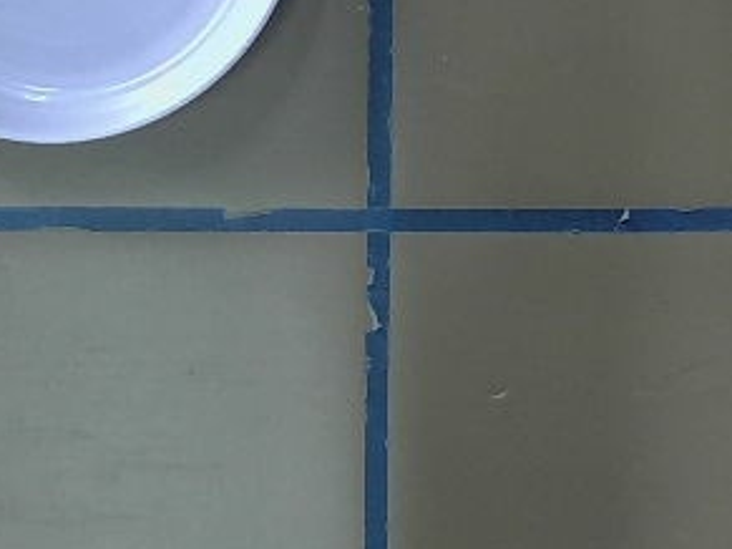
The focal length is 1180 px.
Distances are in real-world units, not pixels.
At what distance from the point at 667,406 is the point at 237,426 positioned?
0.185 meters

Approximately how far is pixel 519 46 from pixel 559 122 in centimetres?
3.5

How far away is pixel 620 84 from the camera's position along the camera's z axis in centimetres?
48.6

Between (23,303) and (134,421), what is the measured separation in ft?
0.228

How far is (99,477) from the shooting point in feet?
1.674

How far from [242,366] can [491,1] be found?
7.24 inches

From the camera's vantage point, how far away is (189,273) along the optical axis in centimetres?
49.7

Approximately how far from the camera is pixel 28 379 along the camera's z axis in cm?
50.4

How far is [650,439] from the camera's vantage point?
50.9 cm

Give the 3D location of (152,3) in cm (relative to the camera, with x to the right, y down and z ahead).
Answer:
(-8.8, -11.1, 48.1)

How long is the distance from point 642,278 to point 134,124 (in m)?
0.219

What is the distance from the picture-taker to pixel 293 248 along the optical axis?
0.496 m

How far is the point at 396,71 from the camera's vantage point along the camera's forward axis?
1.593 feet

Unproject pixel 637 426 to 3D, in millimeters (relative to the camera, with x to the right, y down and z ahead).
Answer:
(116, 65, 508)

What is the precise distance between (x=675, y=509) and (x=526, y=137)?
17.5 centimetres

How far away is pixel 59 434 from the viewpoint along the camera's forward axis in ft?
1.665

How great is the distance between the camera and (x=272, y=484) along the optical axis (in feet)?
1.676

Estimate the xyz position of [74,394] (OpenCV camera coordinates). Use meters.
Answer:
(-0.126, 0.052, 0.505)
